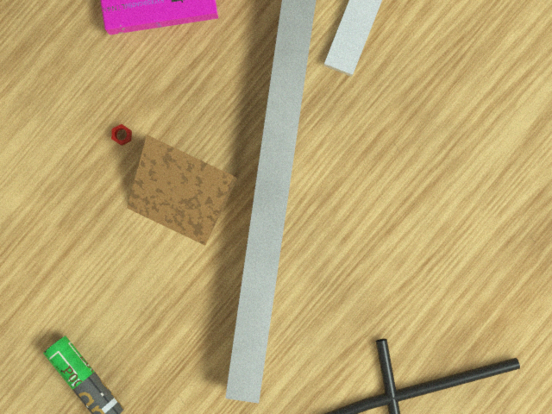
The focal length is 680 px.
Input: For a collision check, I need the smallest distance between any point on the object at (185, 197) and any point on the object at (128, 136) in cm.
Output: 1.3
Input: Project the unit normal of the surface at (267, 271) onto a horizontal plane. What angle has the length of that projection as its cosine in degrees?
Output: 90
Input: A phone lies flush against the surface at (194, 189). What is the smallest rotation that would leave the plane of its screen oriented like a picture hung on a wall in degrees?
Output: 50
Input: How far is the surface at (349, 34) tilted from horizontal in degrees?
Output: 0
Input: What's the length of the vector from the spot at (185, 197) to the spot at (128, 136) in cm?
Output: 4.7
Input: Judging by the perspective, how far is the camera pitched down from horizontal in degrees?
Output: 90
